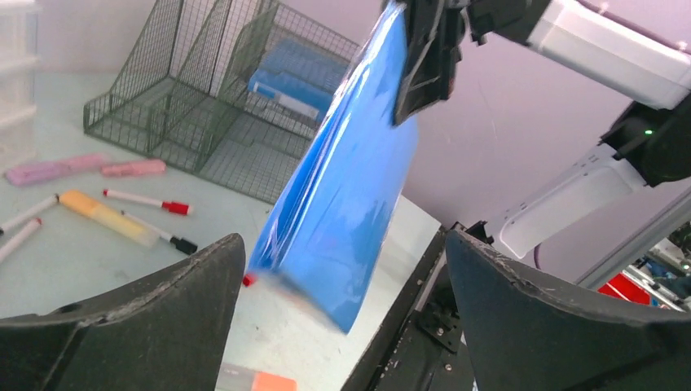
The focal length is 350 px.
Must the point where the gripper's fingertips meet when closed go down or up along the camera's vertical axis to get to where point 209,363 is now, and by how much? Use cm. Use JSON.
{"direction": "down", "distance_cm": 3.6}

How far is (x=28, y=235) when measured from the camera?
0.370m

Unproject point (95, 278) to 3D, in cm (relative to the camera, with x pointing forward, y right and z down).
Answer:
(37.0, -26.9, 8.7)

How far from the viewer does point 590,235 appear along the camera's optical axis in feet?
2.435

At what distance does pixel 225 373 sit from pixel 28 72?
1.295ft

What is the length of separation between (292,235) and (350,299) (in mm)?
118

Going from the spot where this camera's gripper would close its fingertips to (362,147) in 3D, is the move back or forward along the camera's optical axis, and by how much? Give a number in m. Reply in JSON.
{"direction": "forward", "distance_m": 0.098}

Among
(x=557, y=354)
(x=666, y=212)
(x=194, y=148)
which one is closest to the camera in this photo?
(x=557, y=354)

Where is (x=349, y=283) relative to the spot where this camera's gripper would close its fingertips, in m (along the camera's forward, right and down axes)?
(0.120, 0.003, 0.049)

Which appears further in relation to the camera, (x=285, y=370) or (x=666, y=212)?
(x=666, y=212)

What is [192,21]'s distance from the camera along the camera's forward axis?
75.7 centimetres

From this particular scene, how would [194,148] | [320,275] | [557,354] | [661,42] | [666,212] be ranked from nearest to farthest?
1. [557,354]
2. [320,275]
3. [661,42]
4. [194,148]
5. [666,212]

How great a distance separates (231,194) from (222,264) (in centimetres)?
47.7

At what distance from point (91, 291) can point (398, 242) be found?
495 mm

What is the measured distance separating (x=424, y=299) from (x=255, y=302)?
0.289 metres

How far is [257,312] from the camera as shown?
42.8 cm

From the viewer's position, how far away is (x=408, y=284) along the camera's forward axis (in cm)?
60.4

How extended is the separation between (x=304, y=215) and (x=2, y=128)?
1.374ft

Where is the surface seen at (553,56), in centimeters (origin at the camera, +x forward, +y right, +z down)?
(38.4, 22.8, -15.5)

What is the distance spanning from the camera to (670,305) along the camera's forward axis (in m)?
1.054

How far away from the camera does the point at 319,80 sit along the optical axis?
550 millimetres

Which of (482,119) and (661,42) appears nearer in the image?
(661,42)

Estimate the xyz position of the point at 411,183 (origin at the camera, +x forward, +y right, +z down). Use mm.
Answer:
(897, 165, -33)

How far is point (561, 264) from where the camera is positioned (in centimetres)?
78.7

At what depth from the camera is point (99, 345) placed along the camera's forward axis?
0.062 metres

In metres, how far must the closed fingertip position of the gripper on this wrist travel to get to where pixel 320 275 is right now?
0.078

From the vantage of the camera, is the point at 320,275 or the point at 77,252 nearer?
the point at 320,275
